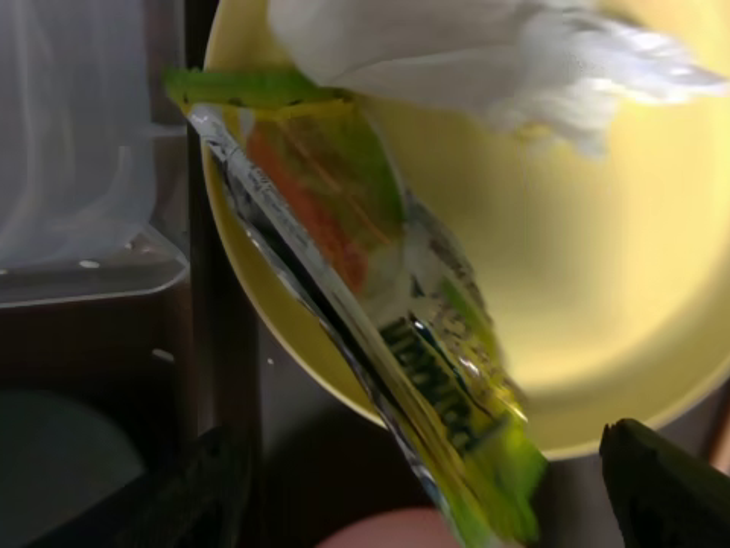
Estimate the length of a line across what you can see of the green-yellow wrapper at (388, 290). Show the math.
Real span ≈ 12.9 cm
Edge pixels: (238, 74), (530, 495)
Apparent span = sqrt((530 - 238)^2 + (495 - 74)^2) = 512 px
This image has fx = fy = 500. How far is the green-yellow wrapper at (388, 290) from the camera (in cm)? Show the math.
Depth = focal length * real span / apparent span = 500 * 12.9 / 512 = 12.6 cm
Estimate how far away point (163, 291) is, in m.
0.141
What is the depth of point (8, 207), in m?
0.128
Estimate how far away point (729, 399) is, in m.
0.178
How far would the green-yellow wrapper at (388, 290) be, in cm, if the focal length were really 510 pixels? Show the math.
Depth = focal length * real span / apparent span = 510 * 12.9 / 512 = 12.8 cm
